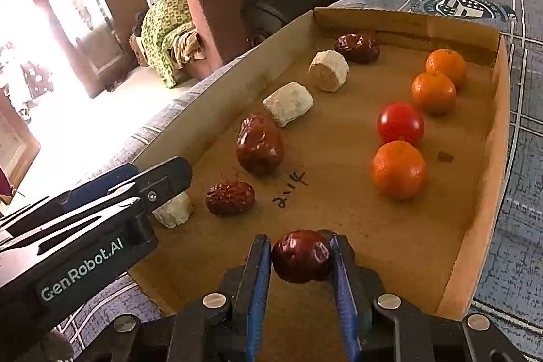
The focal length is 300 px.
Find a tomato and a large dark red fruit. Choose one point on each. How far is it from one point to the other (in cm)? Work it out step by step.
Tomato: pixel (399, 122), depth ≈ 16.9 cm
Large dark red fruit: pixel (302, 253), depth ≈ 11.0 cm
Difference across the image ≈ 8.3 cm
Depth difference = 16.9 - 11.0 = 5.9 cm
Distance = sqrt(difference across the image^2 + depth difference^2) = sqrt(8.3^2 + 5.9^2) = 10.2 cm
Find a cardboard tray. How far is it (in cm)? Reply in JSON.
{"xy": [426, 244], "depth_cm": 14.0}
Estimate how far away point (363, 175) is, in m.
0.177
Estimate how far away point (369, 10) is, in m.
0.266
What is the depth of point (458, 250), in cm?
13.3
